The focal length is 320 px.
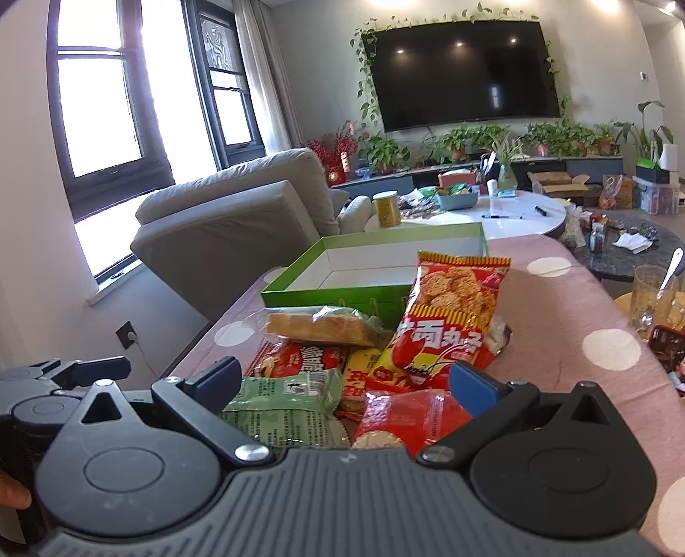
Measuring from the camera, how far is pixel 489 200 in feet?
3.739

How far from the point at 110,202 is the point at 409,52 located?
233.4 cm

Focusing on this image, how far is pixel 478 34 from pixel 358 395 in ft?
9.247

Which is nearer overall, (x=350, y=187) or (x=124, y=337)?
(x=124, y=337)

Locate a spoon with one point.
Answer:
(671, 268)

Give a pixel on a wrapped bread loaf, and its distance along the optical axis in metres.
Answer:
(320, 328), 0.300 metres

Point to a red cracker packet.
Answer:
[410, 416]

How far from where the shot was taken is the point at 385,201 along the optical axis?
1.062 metres

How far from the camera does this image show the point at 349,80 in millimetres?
2233

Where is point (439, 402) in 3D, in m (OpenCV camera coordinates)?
(0.061, 0.076, 0.189)

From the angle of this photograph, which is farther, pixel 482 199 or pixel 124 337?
pixel 482 199

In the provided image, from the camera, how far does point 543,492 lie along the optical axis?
38 mm

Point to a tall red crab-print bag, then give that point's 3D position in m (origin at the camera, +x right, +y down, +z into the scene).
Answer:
[450, 317], at (0.083, 0.026, 0.239)

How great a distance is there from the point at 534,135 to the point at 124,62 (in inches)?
110.40

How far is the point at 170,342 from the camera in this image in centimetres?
122.3

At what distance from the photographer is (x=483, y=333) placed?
0.765 ft

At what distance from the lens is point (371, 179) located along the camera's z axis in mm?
2388

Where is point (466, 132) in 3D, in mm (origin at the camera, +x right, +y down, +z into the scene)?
(947, -1183, 2147)

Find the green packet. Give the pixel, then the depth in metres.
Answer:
[287, 405], 0.220 metres

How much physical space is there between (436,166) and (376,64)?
0.986 m

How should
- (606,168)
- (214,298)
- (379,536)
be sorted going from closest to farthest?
(379,536) → (214,298) → (606,168)

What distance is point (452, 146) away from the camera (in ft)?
7.079
